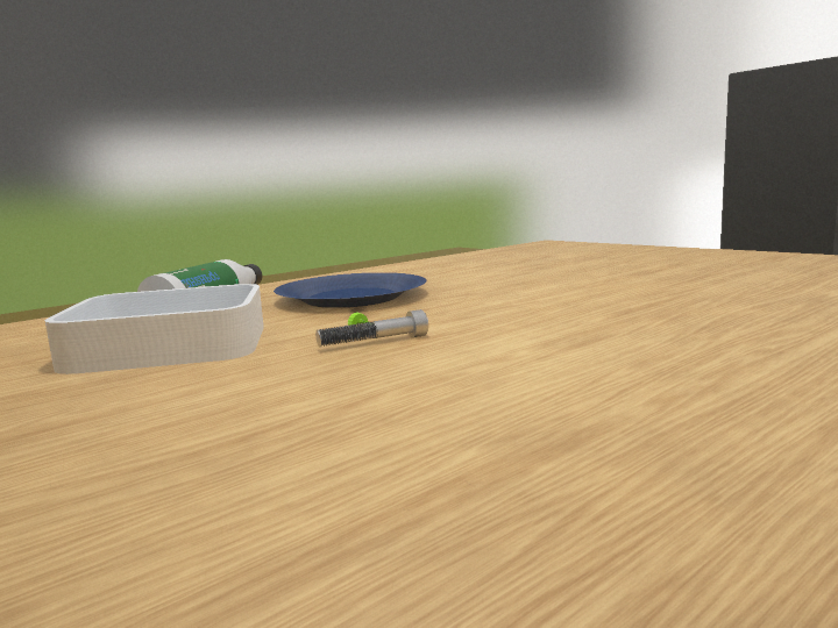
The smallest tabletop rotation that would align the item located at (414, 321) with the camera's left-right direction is 24 degrees.
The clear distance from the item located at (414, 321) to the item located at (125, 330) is 0.058 m.
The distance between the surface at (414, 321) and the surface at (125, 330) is 0.245 m.
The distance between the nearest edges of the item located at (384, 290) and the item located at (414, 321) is 0.121 m.
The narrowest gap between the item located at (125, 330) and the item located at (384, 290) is 0.058 m.
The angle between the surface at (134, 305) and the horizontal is 90 degrees.
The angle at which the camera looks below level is 12 degrees.
